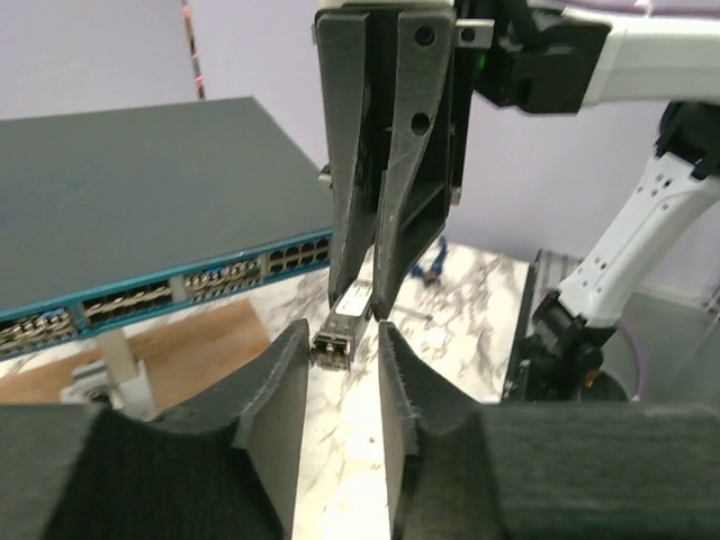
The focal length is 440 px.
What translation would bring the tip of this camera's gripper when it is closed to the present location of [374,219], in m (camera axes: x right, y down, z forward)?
(0.012, -0.046, 0.064)

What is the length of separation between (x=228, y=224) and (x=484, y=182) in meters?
0.583

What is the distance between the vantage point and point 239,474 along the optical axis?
0.070 meters

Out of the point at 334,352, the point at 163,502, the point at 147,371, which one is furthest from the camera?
the point at 147,371

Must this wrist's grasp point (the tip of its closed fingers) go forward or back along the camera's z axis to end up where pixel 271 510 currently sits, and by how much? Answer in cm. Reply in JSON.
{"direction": "back", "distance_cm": 5.6}

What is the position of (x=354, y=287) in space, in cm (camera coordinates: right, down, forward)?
(-0.4, 0.5, 18.7)

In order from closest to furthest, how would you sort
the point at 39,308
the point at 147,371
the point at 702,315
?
the point at 39,308, the point at 147,371, the point at 702,315

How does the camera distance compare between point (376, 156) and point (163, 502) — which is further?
point (376, 156)

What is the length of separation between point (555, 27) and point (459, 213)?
633mm

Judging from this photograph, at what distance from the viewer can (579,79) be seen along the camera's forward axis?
27.8 cm

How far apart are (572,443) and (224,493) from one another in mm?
50

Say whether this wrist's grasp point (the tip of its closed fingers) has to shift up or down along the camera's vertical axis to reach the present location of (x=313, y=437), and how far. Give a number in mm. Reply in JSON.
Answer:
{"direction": "down", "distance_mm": 182}

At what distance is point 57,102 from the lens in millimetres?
671

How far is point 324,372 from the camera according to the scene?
2.043 ft

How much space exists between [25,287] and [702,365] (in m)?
0.839

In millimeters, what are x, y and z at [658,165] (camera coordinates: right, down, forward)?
(291, -108, 430)

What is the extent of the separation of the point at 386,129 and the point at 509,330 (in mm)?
565

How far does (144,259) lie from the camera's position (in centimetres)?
32.3

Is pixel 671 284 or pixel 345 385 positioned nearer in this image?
pixel 345 385

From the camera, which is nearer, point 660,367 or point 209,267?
point 209,267

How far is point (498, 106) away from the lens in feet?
0.906

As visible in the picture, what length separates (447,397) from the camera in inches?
3.28

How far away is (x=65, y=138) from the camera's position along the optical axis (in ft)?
1.422

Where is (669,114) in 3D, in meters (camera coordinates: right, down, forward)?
(0.290, -0.153, 0.412)

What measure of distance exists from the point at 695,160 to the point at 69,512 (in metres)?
0.514

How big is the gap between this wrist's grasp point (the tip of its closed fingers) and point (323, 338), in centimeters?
0.7

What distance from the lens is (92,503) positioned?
0.126 feet
